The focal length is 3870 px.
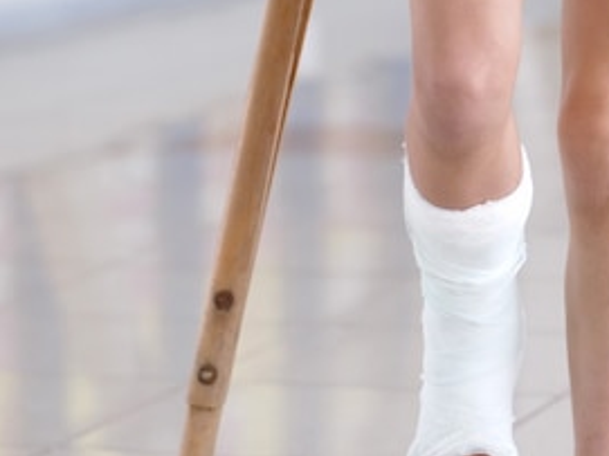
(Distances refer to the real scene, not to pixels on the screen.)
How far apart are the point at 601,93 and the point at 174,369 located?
2673 mm

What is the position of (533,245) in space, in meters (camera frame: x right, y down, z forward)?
(0.56, 0.04, 9.39)

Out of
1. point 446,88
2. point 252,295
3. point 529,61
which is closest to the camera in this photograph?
point 446,88

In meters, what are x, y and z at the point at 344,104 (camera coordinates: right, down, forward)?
(0.14, -0.44, 13.70)

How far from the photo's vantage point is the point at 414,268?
353 inches

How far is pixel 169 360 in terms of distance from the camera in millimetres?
7617

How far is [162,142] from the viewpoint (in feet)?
40.4

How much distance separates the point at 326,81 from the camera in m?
14.7

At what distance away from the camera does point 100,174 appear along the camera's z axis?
37.4ft

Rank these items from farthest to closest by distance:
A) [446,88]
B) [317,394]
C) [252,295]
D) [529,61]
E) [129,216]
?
[529,61] > [129,216] > [252,295] > [317,394] > [446,88]

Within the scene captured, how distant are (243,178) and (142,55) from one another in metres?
11.4

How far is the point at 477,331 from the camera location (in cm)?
477

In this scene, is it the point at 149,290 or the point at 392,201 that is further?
the point at 392,201

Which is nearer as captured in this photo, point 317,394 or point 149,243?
point 317,394

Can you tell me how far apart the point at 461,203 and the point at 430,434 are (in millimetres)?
309

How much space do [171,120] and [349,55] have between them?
286cm

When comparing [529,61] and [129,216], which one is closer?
[129,216]

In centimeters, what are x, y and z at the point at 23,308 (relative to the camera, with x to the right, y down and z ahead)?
(-61, 18, 845)

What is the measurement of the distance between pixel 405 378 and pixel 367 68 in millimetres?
7975

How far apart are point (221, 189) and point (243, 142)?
19.5ft

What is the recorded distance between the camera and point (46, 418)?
690 centimetres

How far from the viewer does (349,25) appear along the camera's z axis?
1764 centimetres

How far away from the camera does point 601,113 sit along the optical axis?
4932 millimetres
